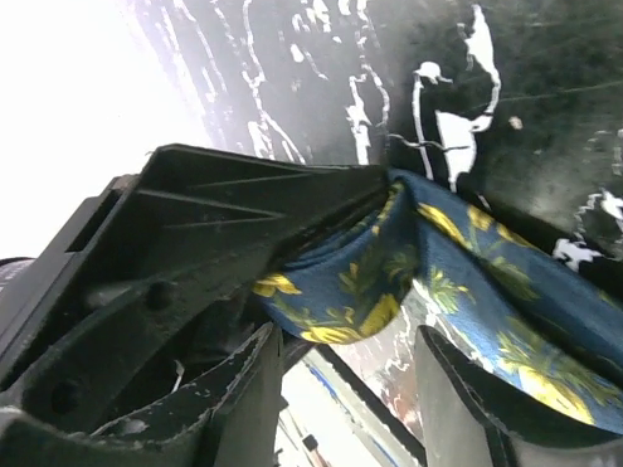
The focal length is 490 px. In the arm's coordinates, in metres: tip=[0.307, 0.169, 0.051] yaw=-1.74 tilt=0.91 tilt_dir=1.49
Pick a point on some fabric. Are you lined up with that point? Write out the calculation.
Fabric: pixel (555, 337)
Going straight down, the gripper lands at: (436, 272)
Error right in the picture ≈ 0.042 m
Error up in the picture ≈ 0.016 m (as if seen from straight overhead; perspective puts the point's pixel below the landing spot)
Picture right, in the arm's axes = (cos(yaw), sin(yaw)) = (cos(-1.74), sin(-1.74)) = (-0.168, -0.986)
Picture up, in the arm's axes = (-sin(yaw), cos(yaw)) = (0.986, -0.168)
Move = error right × picture right + error up × picture up = 0.042 × (-0.168, -0.986) + 0.016 × (0.986, -0.168) = (0.009, -0.044) m
Target = tip + move = (0.307, 0.169) + (0.009, -0.044) = (0.316, 0.125) m
Length of the move = √(0.009² + (-0.044)²) = 0.045 m
Lined up (within 0.02 m)? 0.045 ≥ 0.02, so no
